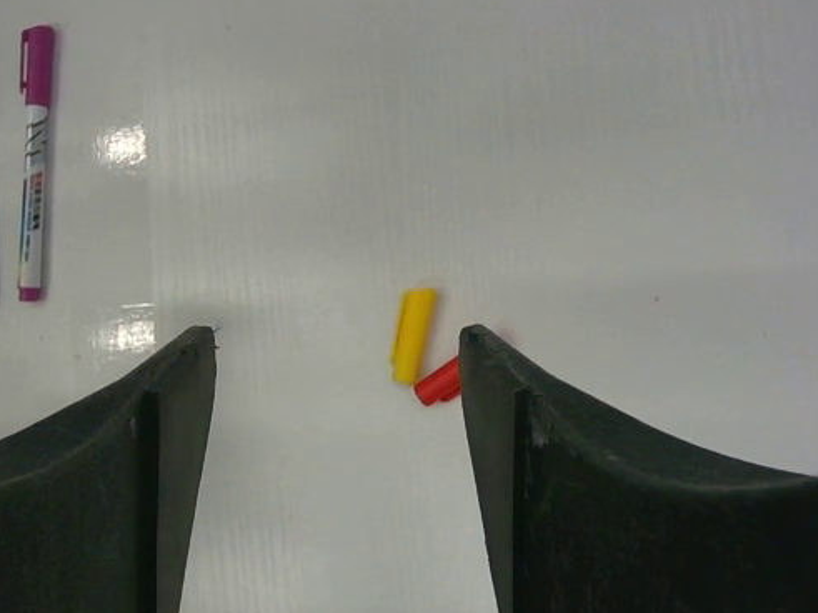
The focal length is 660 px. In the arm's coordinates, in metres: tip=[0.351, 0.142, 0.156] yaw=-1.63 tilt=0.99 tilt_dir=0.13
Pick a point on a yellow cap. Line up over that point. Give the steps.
Yellow cap: pixel (417, 304)
Spot straight below the gripper: (425, 329)
Error right in the image ≈ -0.003 m
Error up in the image ≈ 0.011 m
Image right, in the arm's axes = (cos(yaw), sin(yaw)) = (cos(-1.63), sin(-1.63)) = (-0.059, -0.998)
Image up, in the arm's axes = (-sin(yaw), cos(yaw)) = (0.998, -0.059)
Move = error right * image right + error up * image up = -0.003 * (-0.059, -0.998) + 0.011 * (0.998, -0.059) = (0.011, 0.002) m
Goal = tip + move = (0.351, 0.142) + (0.011, 0.002) = (0.362, 0.144) m
Distance to move = sqrt(0.011^2 + 0.002^2) = 0.011 m
Lined up before moving (within 0.02 m)? 0.011 < 0.02, so yes
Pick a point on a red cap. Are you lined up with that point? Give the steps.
Red cap: pixel (438, 387)
Spot straight below the gripper: (425, 329)
Error right in the image ≈ 0.005 m
Error up in the image ≈ -0.025 m
Image right, in the arm's axes = (cos(yaw), sin(yaw)) = (cos(-1.63), sin(-1.63)) = (-0.059, -0.998)
Image up, in the arm's axes = (-sin(yaw), cos(yaw)) = (0.998, -0.059)
Move = error right * image right + error up * image up = 0.005 * (-0.059, -0.998) + (-0.025) * (0.998, -0.059) = (-0.025, -0.004) m
Goal = tip + move = (0.351, 0.142) + (-0.025, -0.004) = (0.326, 0.138) m
Distance to move = sqrt((-0.025)^2 + (-0.004)^2) = 0.025 m
Lined up (within 0.02 m)? 0.025 >= 0.02, so no
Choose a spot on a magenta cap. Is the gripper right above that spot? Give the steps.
Magenta cap: pixel (39, 40)
Spot straight below the gripper: (425, 329)
Error right in the image ≈ -0.193 m
Error up in the image ≈ 0.146 m
Image right, in the arm's axes = (cos(yaw), sin(yaw)) = (cos(-1.63), sin(-1.63)) = (-0.059, -0.998)
Image up, in the arm's axes = (-sin(yaw), cos(yaw)) = (0.998, -0.059)
Move = error right * image right + error up * image up = -0.193 * (-0.059, -0.998) + 0.146 * (0.998, -0.059) = (0.157, 0.184) m
Goal = tip + move = (0.351, 0.142) + (0.157, 0.184) = (0.508, 0.326) m
Distance to move = sqrt(0.157^2 + 0.184^2) = 0.242 m
Lined up (within 0.02 m)? 0.242 >= 0.02, so no
